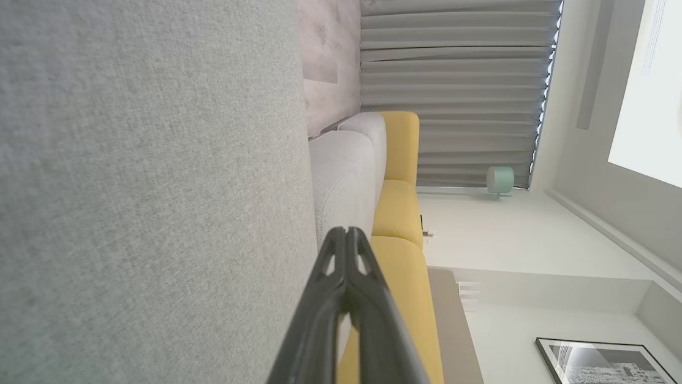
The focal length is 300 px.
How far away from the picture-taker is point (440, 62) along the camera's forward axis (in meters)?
3.250

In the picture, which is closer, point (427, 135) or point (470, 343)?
point (470, 343)

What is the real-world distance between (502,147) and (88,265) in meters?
3.858

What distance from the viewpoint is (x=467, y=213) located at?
284.4 cm

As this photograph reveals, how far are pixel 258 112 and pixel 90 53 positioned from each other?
0.126 meters

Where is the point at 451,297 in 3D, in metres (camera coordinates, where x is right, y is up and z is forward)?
(0.637, -0.608, 1.680)

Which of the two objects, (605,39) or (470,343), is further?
(605,39)

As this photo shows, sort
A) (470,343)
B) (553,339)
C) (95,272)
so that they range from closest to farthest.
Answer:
(95,272), (470,343), (553,339)

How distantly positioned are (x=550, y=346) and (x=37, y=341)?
6.969 ft

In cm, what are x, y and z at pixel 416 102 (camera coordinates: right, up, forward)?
(85.1, 100.3, 341.3)

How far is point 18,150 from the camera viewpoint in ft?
0.279

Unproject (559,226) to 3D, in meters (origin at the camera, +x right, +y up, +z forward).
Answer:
(1.884, -0.297, 2.505)

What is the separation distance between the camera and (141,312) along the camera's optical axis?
12.5 centimetres

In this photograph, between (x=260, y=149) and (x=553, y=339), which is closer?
(x=260, y=149)

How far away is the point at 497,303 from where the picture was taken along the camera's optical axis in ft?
6.385

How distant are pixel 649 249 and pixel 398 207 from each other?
186.4cm

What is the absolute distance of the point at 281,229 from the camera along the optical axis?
26.9 centimetres

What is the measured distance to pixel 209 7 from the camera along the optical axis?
0.173 m

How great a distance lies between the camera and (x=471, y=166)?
11.576 ft

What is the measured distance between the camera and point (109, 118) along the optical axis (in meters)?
0.113

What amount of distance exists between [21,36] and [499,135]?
3826 mm

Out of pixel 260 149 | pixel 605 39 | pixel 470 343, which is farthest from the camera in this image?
pixel 605 39

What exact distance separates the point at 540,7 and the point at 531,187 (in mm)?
1832
